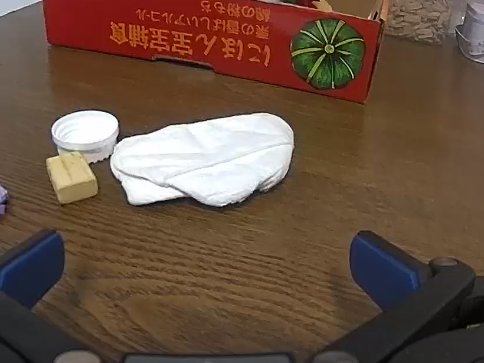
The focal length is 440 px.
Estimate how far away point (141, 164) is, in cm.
23.1
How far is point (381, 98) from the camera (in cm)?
34.5
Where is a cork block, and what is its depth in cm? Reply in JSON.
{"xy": [74, 183], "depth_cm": 21.4}
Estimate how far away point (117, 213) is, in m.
0.212
